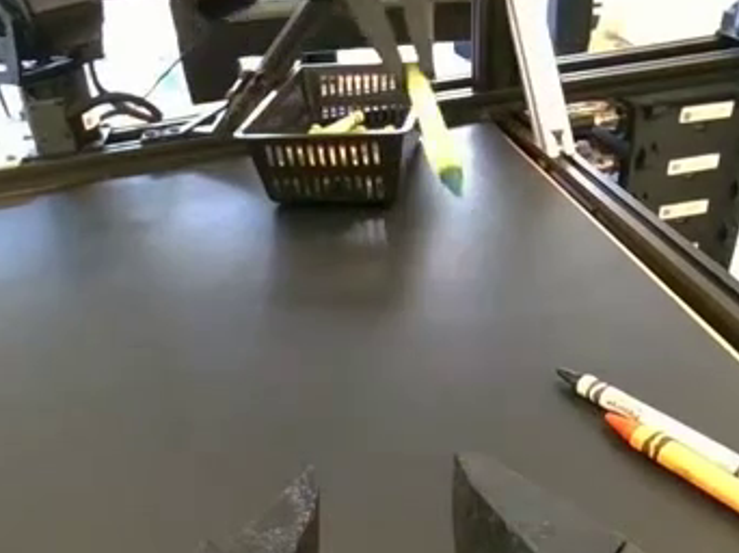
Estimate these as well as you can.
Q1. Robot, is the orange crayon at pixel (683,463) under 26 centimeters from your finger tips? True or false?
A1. True.

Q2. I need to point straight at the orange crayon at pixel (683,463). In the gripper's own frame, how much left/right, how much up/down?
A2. Right 11.9 centimeters and down 5.8 centimeters.

